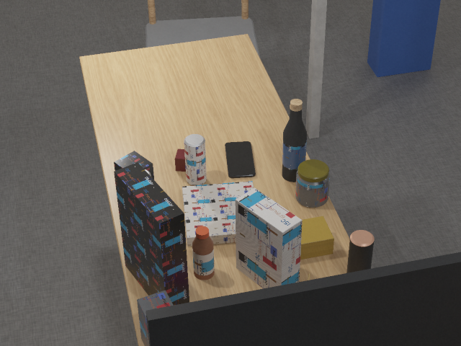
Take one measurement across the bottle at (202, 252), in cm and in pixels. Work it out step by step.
True size ~ 4.5 cm
Opposite edges: (193, 253), (213, 252)
Size in the image = sqrt((213 - 193)**2 + (253 - 252)**2) = 20 px
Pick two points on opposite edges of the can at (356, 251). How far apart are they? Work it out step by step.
True size ~ 5.2 cm
Opposite edges: (348, 250), (372, 253)
Size in the image = sqrt((372 - 348)**2 + (253 - 250)**2) = 24 px
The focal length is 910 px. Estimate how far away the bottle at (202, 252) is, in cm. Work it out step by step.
Distance = focal length * true size / size in the image = 910 * 4.5 / 20 = 204.8 cm
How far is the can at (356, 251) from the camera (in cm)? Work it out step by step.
Distance = focal length * true size / size in the image = 910 * 5.2 / 24 = 197.2 cm
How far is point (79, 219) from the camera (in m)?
3.472
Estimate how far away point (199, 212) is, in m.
2.222
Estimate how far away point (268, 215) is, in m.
1.935
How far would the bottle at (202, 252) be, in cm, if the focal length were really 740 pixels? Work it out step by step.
Distance = focal length * true size / size in the image = 740 * 4.5 / 20 = 166.5 cm
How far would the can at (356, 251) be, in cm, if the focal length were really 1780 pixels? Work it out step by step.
Distance = focal length * true size / size in the image = 1780 * 5.2 / 24 = 385.7 cm
